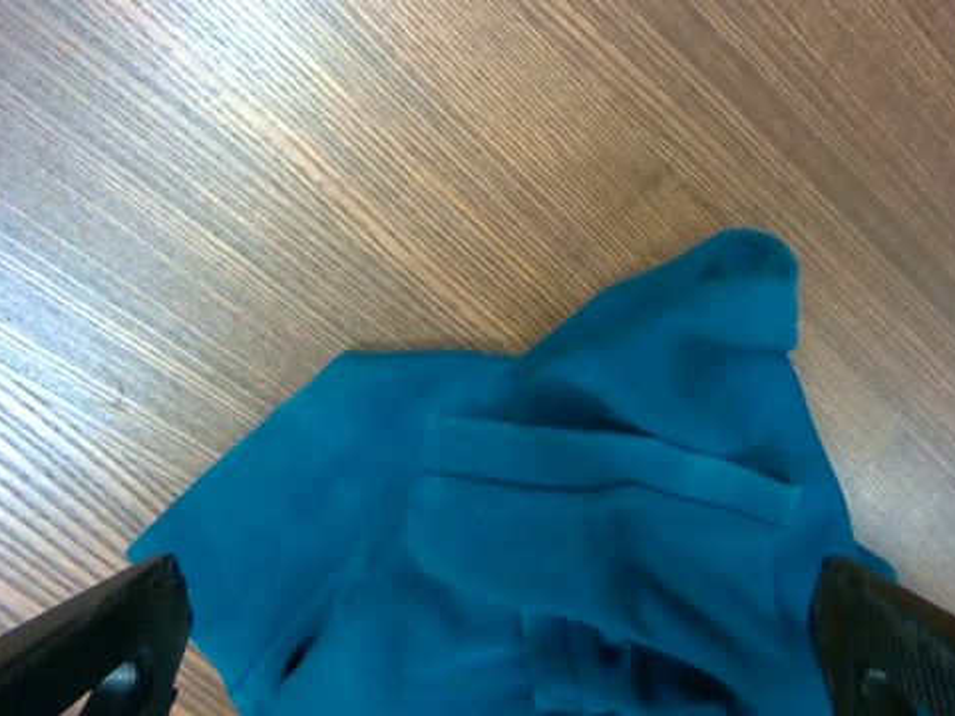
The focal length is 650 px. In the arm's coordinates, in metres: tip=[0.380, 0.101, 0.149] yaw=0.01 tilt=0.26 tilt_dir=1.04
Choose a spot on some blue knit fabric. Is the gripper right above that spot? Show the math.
Blue knit fabric: pixel (500, 536)
Where the gripper would land: (447, 351)
Gap right in the image ~ 0.017 m
Gap up in the image ~ -0.061 m
Image right, in the arm's axes = (cos(yaw), sin(yaw)) = (cos(0.01), sin(0.01)) = (1.000, 0.010)
Image up, in the arm's axes = (-sin(yaw), cos(yaw)) = (-0.010, 1.000)
Move = gap right * image right + gap up * image up = 0.017 * (1.000, 0.010) + (-0.061) * (-0.010, 1.000) = (0.018, -0.061) m
Goal = tip + move = (0.380, 0.101) + (0.018, -0.061) = (0.398, 0.040) m
Length of the move = sqrt(0.018**2 + (-0.061)**2) = 0.064 m
Lined up (within 0.02 m)? 0.064 >= 0.02, so no
